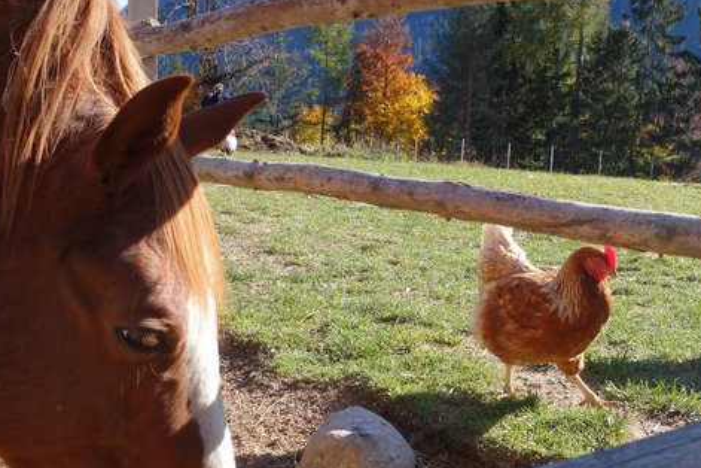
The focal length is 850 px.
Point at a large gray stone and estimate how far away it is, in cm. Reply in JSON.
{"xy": [356, 461], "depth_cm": 161.2}
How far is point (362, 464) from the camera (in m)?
1.610
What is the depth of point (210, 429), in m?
0.919
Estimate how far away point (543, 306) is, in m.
2.018
